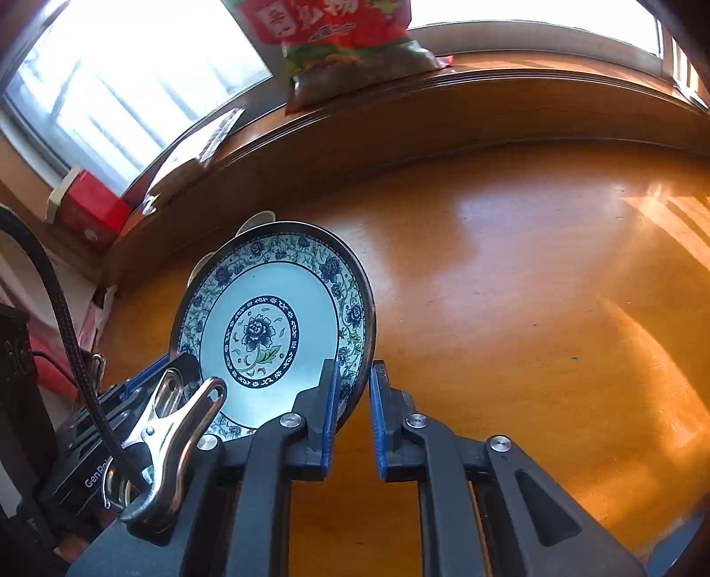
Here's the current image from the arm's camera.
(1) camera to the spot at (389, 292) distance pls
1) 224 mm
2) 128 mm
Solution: 1
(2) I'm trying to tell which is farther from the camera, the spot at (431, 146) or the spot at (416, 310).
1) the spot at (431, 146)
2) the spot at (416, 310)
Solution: 1
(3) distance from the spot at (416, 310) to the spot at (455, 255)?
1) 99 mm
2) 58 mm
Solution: 2
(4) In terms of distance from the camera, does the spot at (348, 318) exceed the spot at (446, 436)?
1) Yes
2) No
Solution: 1
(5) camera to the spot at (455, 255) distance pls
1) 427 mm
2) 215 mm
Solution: 2
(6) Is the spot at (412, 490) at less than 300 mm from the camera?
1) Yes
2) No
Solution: 1
